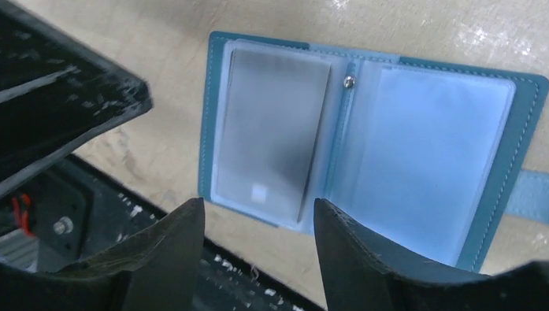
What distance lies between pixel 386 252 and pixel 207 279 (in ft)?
0.580

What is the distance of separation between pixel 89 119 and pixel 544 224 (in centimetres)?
19.3

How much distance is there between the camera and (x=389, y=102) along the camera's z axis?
156mm

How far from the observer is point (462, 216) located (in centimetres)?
15.6

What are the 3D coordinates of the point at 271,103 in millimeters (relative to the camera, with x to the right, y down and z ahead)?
(-2, -26, 174)

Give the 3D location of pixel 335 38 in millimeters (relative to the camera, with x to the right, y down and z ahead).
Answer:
(29, -57, 166)

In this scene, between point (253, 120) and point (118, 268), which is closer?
point (118, 268)

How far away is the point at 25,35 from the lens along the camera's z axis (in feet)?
0.305

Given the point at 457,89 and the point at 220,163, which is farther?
the point at 220,163

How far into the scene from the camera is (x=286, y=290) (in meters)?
0.217

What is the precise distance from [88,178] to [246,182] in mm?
139

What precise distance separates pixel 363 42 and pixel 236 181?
0.325ft

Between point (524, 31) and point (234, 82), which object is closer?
point (524, 31)

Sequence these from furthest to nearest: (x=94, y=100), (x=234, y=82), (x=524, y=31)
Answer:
(x=234, y=82), (x=524, y=31), (x=94, y=100)

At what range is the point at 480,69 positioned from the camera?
0.481ft

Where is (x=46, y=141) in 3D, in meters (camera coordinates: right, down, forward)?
(-0.072, -0.004, 0.105)

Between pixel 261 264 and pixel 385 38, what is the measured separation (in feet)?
0.494

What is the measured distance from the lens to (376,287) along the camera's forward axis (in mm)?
67

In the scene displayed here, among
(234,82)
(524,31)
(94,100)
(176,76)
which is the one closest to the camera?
(94,100)

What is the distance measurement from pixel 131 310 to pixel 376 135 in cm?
13.0

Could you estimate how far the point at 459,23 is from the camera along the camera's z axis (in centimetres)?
14.6

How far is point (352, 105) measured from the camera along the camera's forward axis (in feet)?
0.533

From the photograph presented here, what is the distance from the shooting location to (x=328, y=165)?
0.175m
